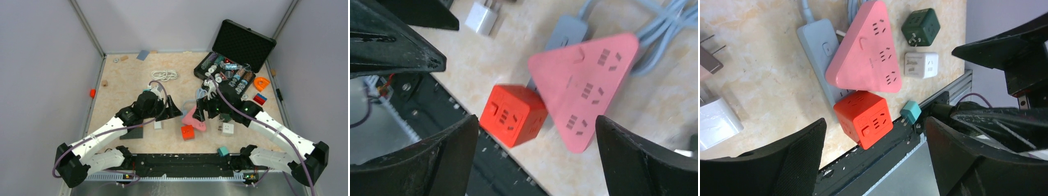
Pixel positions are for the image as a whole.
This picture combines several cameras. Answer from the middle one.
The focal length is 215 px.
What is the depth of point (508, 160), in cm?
35.9
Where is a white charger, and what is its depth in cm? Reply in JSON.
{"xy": [482, 17], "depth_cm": 34.2}
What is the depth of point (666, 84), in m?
0.28
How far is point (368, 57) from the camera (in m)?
0.14
